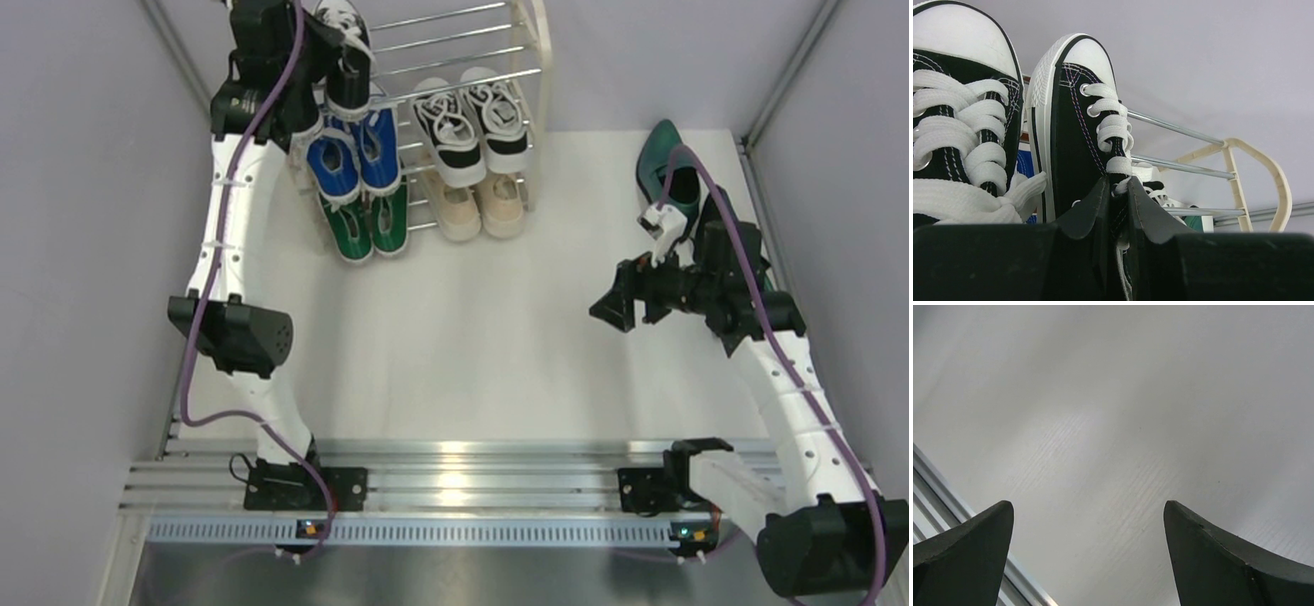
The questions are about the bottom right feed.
Prompt: Which one is more distant from the lens: the rail at (914,486) or point (1094,459)?
Response: the rail at (914,486)

Prompt: Which one is more distant from the lens: point (1188,581) or point (919,588)?
Response: point (1188,581)

Prompt: quick q: point (1029,526) under 60 cm from the cam? Return a boolean.
Response: true

